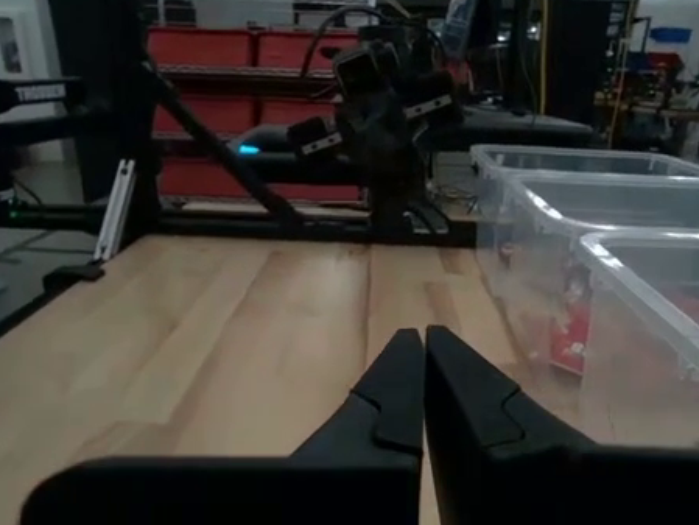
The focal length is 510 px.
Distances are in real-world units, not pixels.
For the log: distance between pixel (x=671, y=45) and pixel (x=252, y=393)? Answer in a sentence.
From pixel (x=671, y=45) to pixel (x=252, y=393) it is 6.087 m.
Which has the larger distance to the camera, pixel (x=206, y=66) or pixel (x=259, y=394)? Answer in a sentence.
As for pixel (x=206, y=66) and pixel (x=259, y=394), the farther away is pixel (x=206, y=66).
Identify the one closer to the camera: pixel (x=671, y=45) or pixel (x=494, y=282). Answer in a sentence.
Out of pixel (x=671, y=45) and pixel (x=494, y=282), closest to the camera is pixel (x=494, y=282).
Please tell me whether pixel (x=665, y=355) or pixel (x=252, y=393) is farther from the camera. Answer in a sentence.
Of the two, pixel (x=665, y=355) and pixel (x=252, y=393), the farther is pixel (x=252, y=393).
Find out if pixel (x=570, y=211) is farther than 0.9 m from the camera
No
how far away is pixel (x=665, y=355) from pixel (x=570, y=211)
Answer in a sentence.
The real-world distance between pixel (x=570, y=211) and pixel (x=665, y=355) is approximately 0.274 m.
